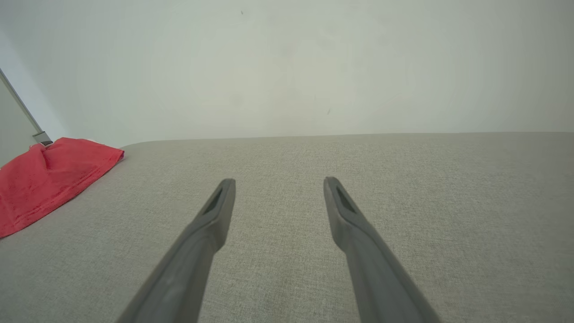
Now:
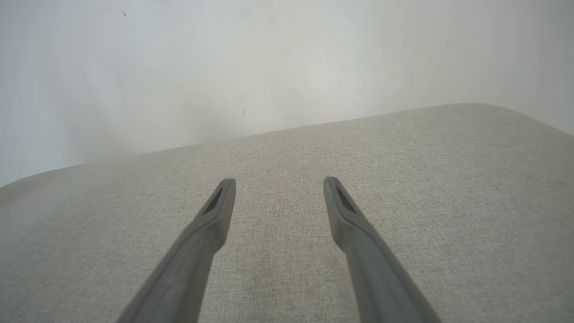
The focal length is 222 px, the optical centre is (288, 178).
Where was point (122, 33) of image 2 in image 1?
[239, 30]
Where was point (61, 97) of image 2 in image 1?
[176, 80]
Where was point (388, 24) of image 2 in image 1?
[503, 39]
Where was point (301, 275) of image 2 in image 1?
[425, 267]
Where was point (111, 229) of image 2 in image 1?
[241, 198]
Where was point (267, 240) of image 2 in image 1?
[387, 232]
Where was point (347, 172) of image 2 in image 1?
[459, 184]
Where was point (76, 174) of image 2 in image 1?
[192, 148]
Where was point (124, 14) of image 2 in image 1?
[245, 13]
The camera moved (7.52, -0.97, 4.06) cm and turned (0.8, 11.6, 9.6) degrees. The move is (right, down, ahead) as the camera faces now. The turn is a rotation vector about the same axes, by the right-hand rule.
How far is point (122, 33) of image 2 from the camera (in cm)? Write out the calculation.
Same point in image 1: (239, 30)
Lens distortion: too large to triangulate
Depth by eye ≈ 45.9 cm
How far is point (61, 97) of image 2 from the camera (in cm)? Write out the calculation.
Same point in image 1: (176, 80)
Lens distortion: too large to triangulate
Depth by eye ≈ 53.2 cm
